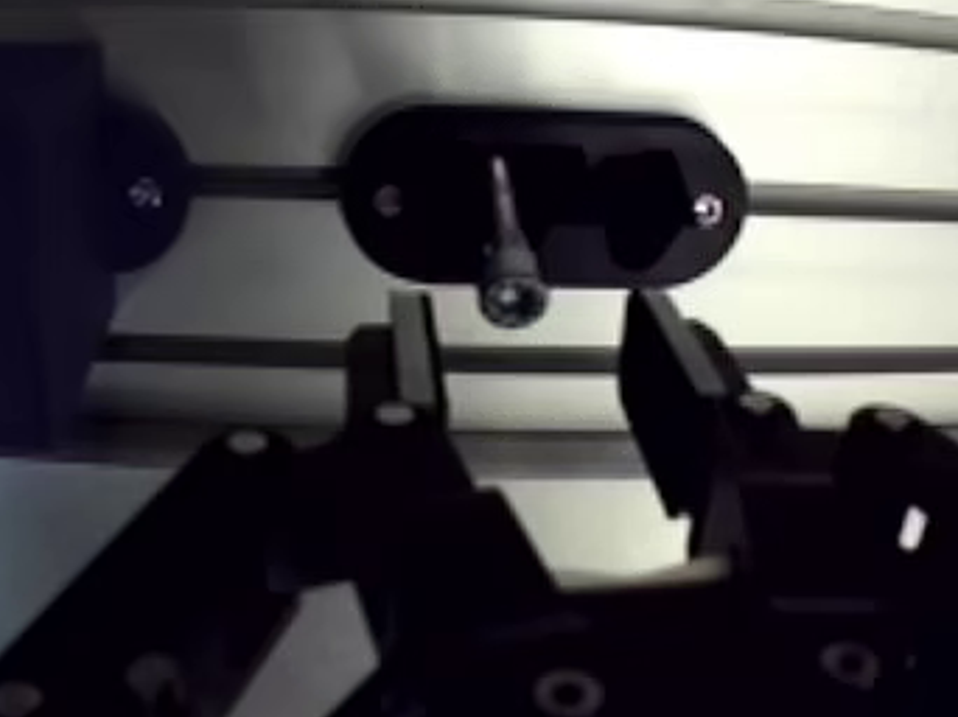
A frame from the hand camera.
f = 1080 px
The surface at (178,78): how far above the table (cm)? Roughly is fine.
It's 0 cm up.

